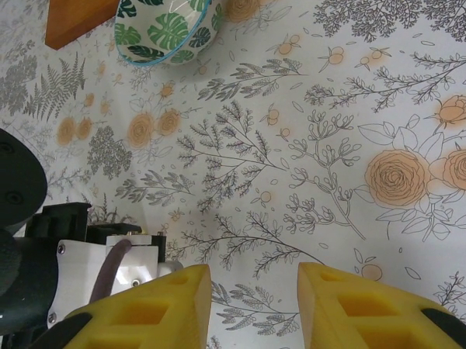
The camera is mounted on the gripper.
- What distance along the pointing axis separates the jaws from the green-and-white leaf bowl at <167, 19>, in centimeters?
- 29.1 cm.
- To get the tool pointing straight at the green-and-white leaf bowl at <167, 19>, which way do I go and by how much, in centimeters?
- Left by 8.9 cm, up by 7.4 cm.
